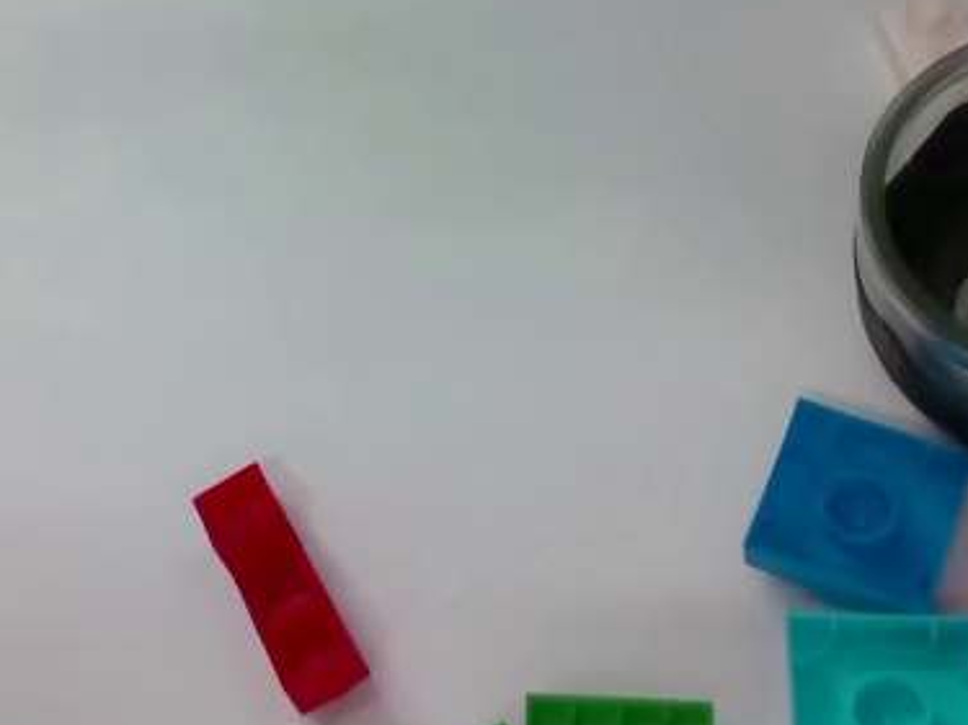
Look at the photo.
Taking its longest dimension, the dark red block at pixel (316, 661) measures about 2 in.
